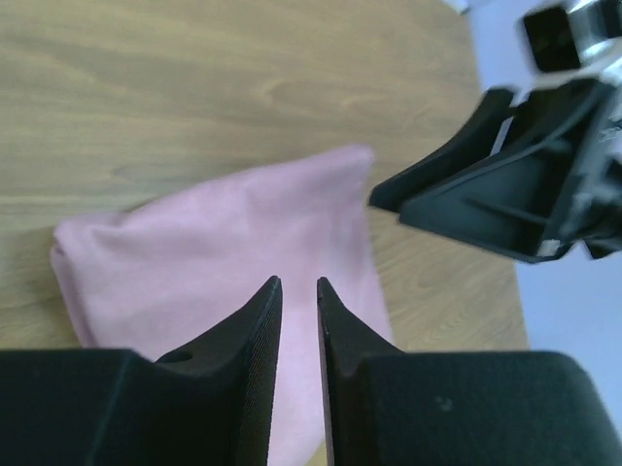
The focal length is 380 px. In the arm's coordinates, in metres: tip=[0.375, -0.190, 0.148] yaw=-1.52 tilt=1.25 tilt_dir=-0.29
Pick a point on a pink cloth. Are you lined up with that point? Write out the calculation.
Pink cloth: pixel (150, 276)
Going straight down, the gripper lands at: (158, 301)
Error right in the picture ~ -0.006 m
Error up in the picture ~ 0.015 m
Picture right, in the arm's axes = (cos(yaw), sin(yaw)) = (cos(-1.52), sin(-1.52)) = (0.051, -0.999)
Picture up, in the arm's axes = (-sin(yaw), cos(yaw)) = (0.999, 0.051)
Move = error right * picture right + error up * picture up = -0.006 * (0.051, -0.999) + 0.015 * (0.999, 0.051) = (0.015, 0.007) m
Target = tip + move = (0.375, -0.190) + (0.015, 0.007) = (0.390, -0.183) m
Length of the move = sqrt(0.015**2 + 0.007**2) = 0.017 m
Lined up (within 0.02 m)? 0.017 < 0.02, so yes
